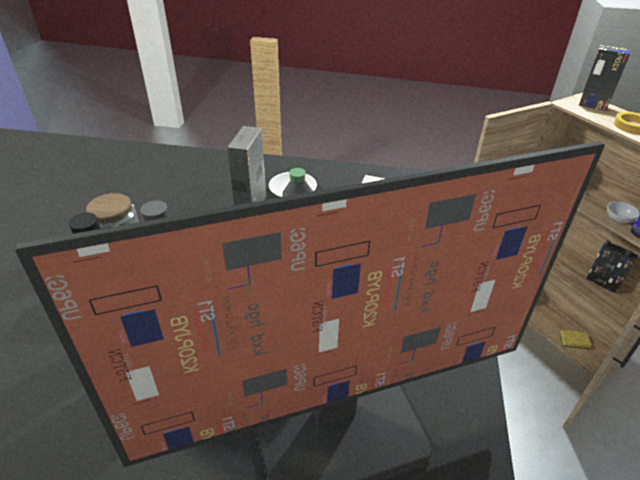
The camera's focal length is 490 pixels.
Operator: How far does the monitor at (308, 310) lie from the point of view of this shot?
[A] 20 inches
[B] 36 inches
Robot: [A]
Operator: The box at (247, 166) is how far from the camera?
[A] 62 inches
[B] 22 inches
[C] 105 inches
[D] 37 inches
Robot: [D]
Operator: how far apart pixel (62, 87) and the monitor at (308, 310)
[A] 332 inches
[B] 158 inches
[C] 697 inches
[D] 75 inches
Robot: [B]
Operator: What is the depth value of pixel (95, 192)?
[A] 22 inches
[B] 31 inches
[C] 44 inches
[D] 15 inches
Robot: [C]
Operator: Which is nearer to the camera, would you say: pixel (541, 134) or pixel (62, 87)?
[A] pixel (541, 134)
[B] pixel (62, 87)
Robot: [A]
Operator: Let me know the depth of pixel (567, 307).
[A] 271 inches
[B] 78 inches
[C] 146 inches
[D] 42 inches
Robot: [B]
